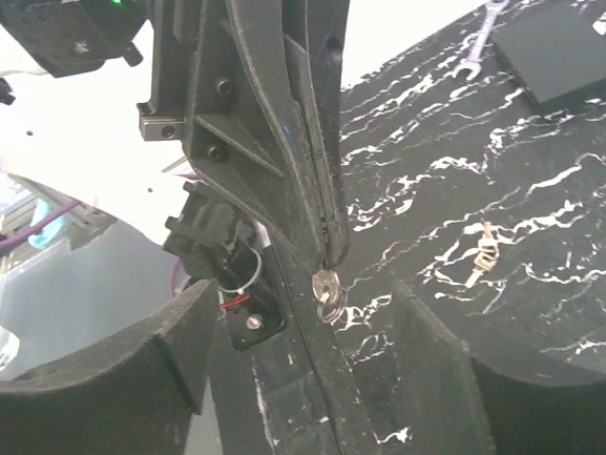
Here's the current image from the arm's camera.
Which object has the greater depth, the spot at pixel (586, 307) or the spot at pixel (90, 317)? The spot at pixel (90, 317)
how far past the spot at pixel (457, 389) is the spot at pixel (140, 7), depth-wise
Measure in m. 0.167 metres
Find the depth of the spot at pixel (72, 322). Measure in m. 0.690 metres
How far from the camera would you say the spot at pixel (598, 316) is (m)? 0.388 metres
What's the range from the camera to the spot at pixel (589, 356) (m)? 0.374 metres
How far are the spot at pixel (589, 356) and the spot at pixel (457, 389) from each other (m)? 0.373 metres
